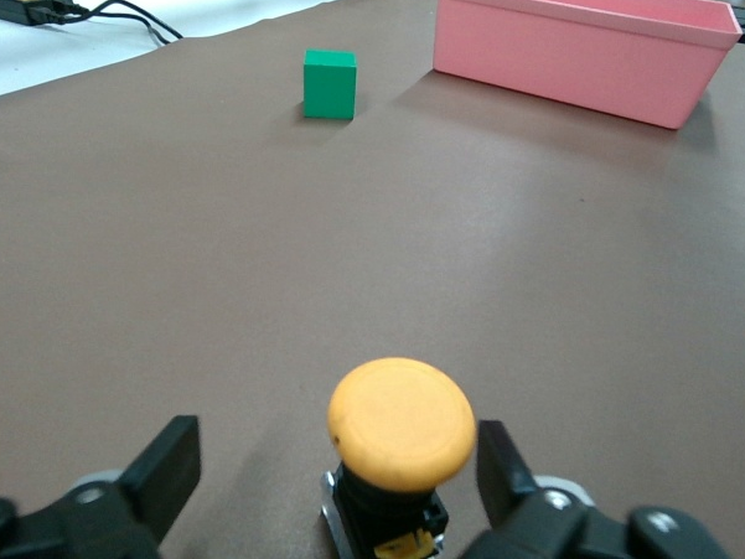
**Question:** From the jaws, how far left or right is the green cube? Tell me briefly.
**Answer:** Roughly 1.0 in left for the green cube.

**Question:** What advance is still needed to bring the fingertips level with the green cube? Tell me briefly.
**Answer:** Still 11.4 in.

